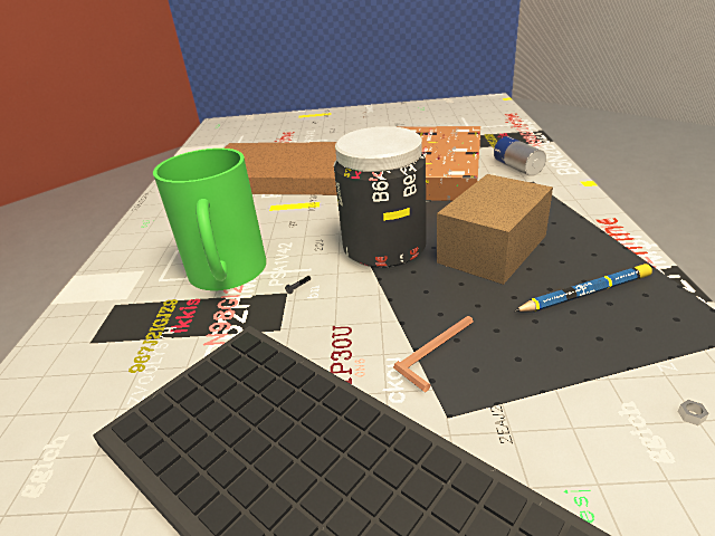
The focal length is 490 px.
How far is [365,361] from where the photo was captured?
0.37m

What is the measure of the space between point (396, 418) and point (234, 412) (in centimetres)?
10.4

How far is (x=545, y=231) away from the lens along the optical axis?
483 mm

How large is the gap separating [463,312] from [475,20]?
659 millimetres

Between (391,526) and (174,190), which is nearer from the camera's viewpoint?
(391,526)

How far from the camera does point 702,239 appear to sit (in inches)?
84.12

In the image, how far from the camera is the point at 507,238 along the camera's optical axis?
40.2 centimetres

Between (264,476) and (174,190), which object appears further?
(174,190)

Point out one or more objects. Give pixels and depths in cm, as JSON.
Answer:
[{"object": "battery", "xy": [520, 155], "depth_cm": 60.3}, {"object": "mug", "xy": [225, 217], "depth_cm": 42.3}, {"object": "jar", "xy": [381, 195], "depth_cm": 41.8}, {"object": "pencil", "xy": [585, 288], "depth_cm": 40.1}]

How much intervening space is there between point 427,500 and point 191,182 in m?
0.29

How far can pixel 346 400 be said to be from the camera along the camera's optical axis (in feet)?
1.03

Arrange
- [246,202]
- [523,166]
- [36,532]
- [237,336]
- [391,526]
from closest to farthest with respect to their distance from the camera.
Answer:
[391,526]
[36,532]
[237,336]
[246,202]
[523,166]

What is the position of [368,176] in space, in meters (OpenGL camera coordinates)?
(0.009, 0.076, -0.413)

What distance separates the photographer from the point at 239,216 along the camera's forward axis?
0.43 metres

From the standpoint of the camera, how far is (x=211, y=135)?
85.3 centimetres

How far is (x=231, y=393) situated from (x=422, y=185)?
0.24m

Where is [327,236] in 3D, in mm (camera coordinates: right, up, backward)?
(-32, 34, -527)

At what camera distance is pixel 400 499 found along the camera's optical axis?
256 millimetres
